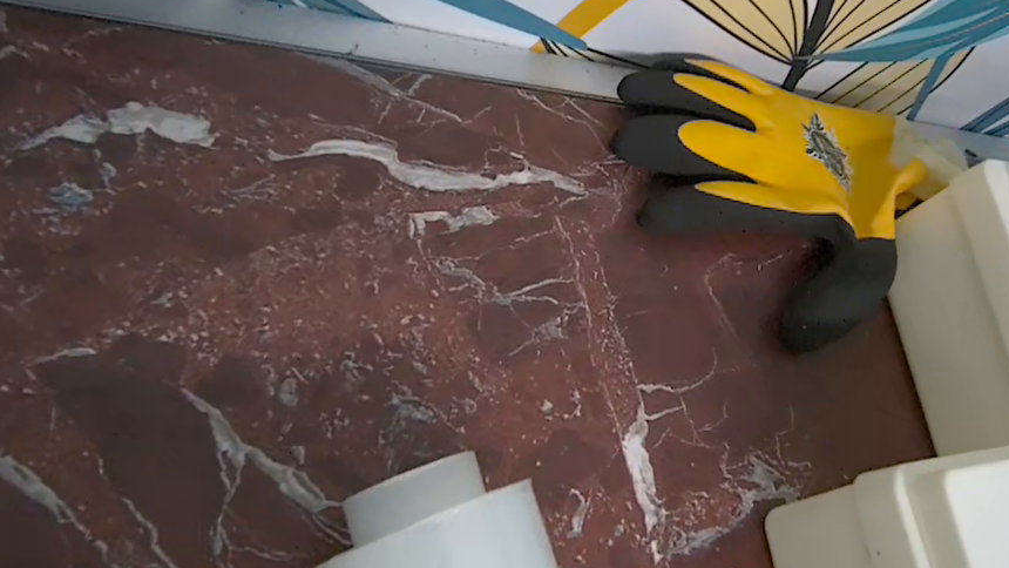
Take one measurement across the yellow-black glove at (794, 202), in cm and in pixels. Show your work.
True size ~ 15.1 cm
Edges: (624, 102), (895, 262)
Size in pixels = sqrt((895 - 624)**2 + (262 - 102)**2) = 315 px
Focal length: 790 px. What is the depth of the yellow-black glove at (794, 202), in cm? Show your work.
Depth = focal length * true size / size in pixels = 790 * 15.1 / 315 = 37.9 cm
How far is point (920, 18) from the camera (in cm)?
43.6
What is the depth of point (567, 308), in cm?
32.2
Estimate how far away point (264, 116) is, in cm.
29.7
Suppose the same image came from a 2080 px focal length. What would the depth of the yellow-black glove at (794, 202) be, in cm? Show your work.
Depth = focal length * true size / size in pixels = 2080 * 15.1 / 315 = 99.7 cm
